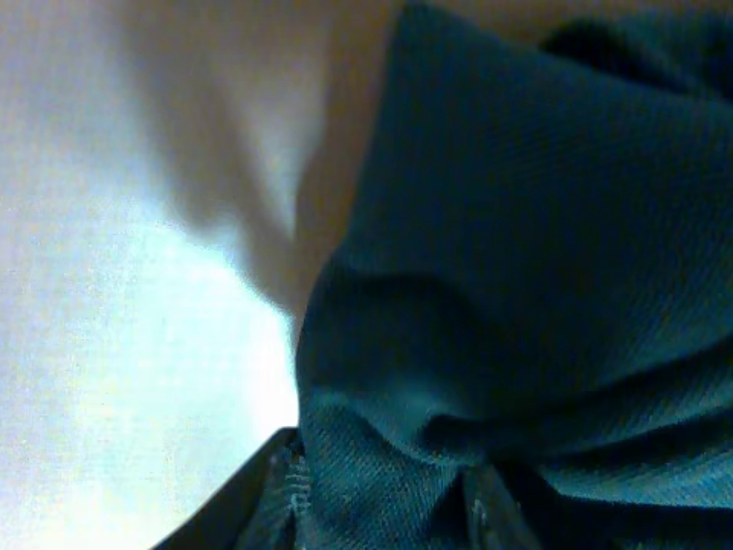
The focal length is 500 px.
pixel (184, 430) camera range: 128 mm
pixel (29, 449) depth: 129 mm
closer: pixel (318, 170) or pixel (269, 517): Pixel (269, 517)
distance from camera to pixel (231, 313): 110 mm
